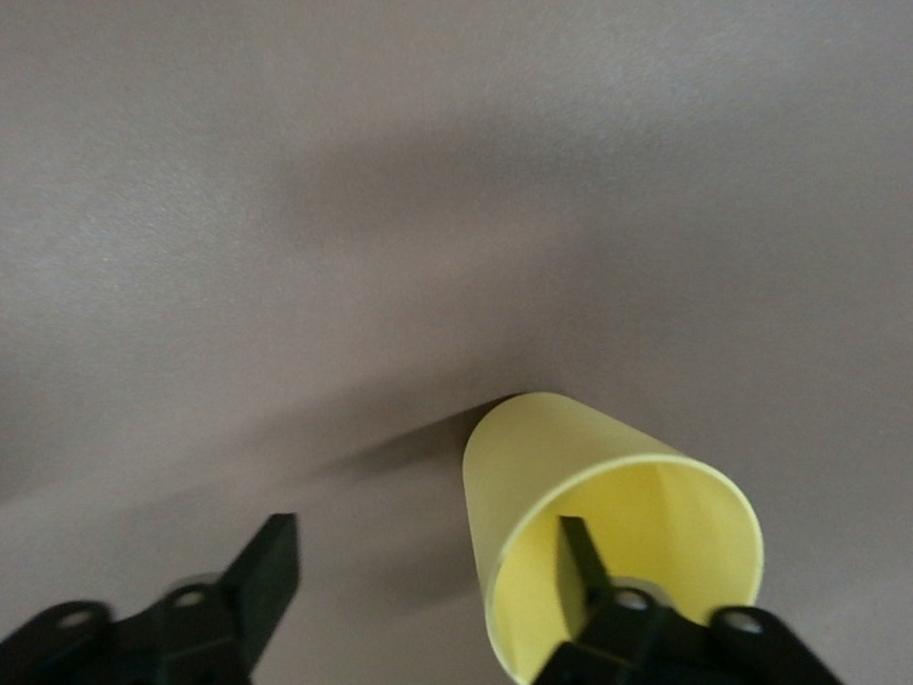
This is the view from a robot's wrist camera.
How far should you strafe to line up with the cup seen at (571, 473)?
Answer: Centering the tool tip on the cup seen at (571, 473) calls for a sideways translation of 1.5 in right.
